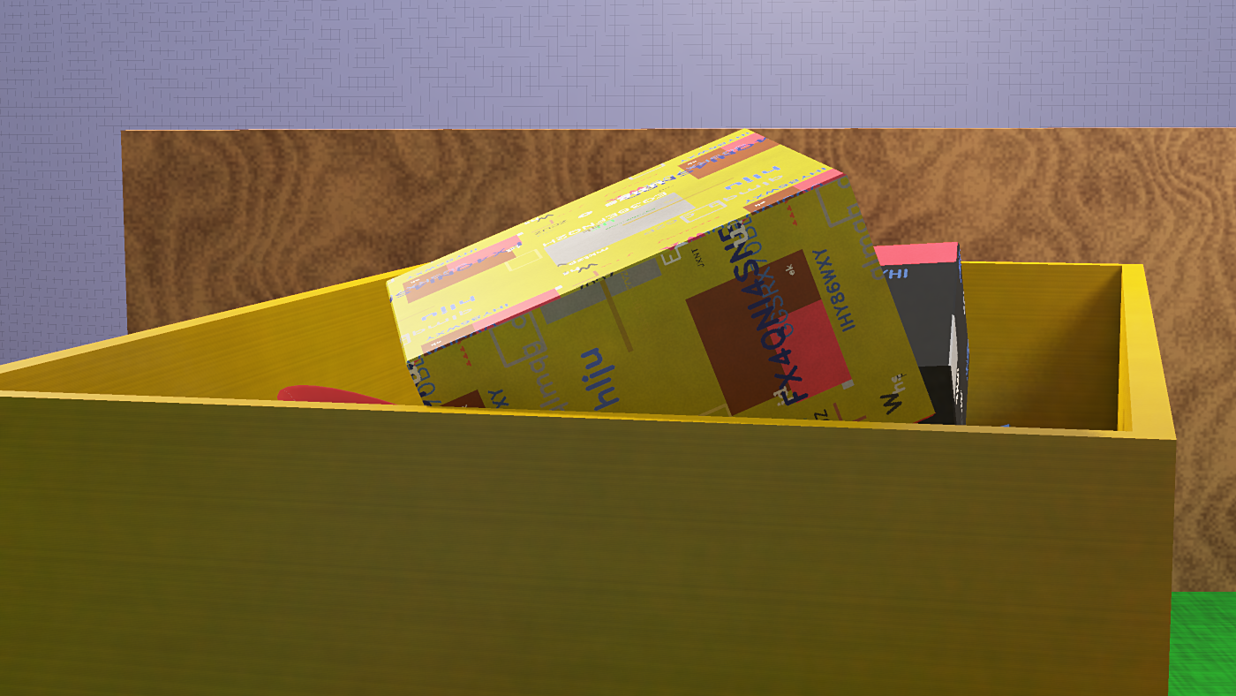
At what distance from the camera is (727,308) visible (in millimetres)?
630

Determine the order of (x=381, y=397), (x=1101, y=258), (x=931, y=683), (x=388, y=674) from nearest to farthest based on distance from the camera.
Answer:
(x=931, y=683) < (x=388, y=674) < (x=381, y=397) < (x=1101, y=258)

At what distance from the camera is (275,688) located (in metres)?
0.618

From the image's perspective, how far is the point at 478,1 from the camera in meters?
4.346

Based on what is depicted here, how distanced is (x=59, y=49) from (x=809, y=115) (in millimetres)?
1795

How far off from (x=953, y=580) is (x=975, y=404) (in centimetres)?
59.1

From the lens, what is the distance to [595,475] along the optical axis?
0.585 meters

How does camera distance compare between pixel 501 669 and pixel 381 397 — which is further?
pixel 381 397

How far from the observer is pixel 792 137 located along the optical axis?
123.8 cm

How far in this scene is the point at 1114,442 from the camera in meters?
0.548

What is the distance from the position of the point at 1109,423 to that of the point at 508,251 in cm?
52.3

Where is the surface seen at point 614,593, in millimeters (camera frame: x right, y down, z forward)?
(-1, 73, 588)

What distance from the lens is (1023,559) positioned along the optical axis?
0.558m

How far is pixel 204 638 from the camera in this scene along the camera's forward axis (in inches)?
24.49

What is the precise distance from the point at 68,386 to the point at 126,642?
135 millimetres

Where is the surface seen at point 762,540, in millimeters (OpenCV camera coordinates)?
(42, 56, 575)

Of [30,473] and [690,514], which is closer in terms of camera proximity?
[690,514]
